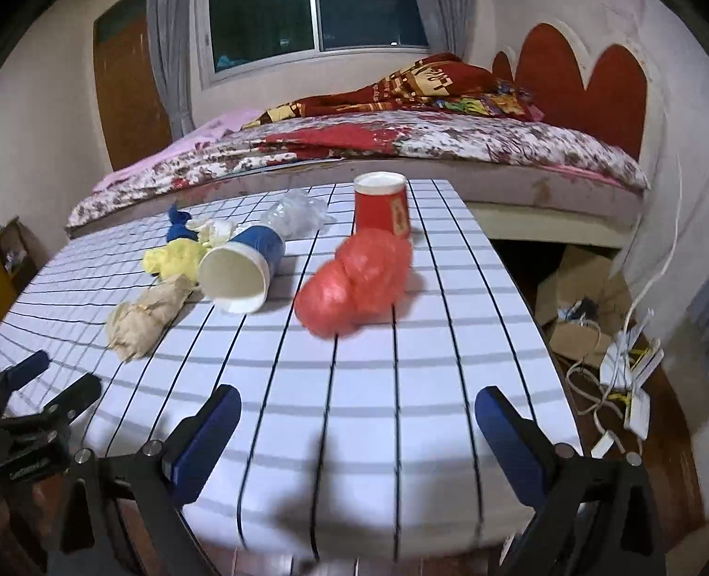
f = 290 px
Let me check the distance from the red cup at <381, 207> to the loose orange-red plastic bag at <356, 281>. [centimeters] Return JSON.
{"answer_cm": 9.8}
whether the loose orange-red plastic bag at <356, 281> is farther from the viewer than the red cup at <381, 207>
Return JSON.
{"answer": false}
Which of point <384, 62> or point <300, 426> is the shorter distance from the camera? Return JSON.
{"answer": "point <300, 426>"}
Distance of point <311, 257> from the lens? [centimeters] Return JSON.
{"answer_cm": 32.7}
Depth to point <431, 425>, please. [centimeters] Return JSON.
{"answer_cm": 15.8}
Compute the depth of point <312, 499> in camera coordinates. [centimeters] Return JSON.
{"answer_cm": 12.8}
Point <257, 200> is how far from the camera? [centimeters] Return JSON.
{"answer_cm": 51.1}
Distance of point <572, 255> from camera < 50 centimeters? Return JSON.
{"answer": false}
